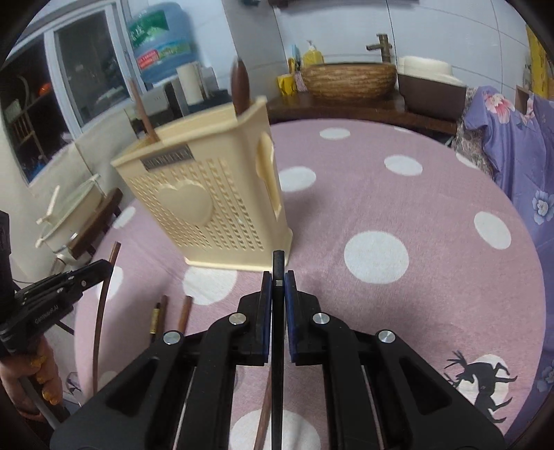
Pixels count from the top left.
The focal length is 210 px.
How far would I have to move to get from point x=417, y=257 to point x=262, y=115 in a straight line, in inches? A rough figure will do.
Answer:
Just about 8 in.
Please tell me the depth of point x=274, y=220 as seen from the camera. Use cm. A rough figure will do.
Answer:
19 cm from the camera.
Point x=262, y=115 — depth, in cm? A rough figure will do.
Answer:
About 14 cm from the camera.
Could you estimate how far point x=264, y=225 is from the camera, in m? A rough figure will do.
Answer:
That's 0.17 m.
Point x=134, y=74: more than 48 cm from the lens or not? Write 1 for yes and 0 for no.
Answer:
1
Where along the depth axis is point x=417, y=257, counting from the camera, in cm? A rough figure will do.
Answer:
Roughly 19 cm.
